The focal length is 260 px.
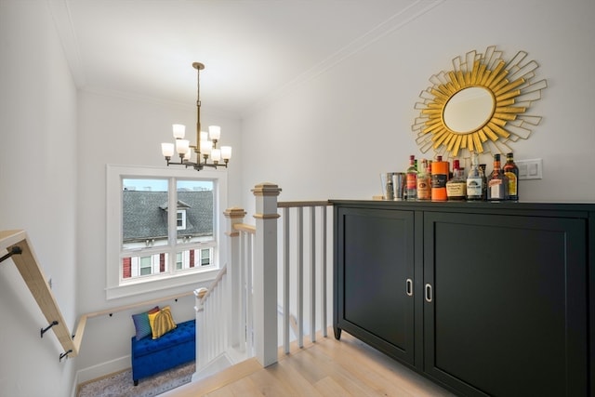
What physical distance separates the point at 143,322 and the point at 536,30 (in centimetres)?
501

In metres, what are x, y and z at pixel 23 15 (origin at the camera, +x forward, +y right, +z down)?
(1.50, -1.58, -1.06)

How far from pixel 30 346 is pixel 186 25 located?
2481mm

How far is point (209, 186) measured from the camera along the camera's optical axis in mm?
4559

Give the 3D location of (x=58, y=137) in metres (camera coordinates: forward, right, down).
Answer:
(2.33, -2.15, -0.55)

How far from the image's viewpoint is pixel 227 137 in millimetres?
4523

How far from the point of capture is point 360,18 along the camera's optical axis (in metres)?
2.08

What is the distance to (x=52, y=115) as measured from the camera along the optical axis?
2152 mm

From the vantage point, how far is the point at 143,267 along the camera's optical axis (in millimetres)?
4000

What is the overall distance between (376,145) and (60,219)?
9.88 ft

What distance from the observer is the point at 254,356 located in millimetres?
1767

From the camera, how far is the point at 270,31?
2271 mm

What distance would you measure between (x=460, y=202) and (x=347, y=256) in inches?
32.5

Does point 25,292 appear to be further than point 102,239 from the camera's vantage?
No

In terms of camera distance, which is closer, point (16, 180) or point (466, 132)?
point (16, 180)

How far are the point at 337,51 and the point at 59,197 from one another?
297 cm

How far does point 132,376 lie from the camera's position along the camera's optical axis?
3.50m

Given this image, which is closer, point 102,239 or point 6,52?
point 6,52

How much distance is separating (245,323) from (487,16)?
272 centimetres

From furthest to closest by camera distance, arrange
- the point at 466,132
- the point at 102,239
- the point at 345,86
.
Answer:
the point at 102,239 → the point at 345,86 → the point at 466,132

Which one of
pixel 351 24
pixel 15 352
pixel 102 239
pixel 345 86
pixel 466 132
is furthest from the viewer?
pixel 102 239

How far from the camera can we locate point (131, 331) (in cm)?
376

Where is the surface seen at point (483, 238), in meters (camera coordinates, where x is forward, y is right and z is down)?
(1.19, 0.85, 0.18)
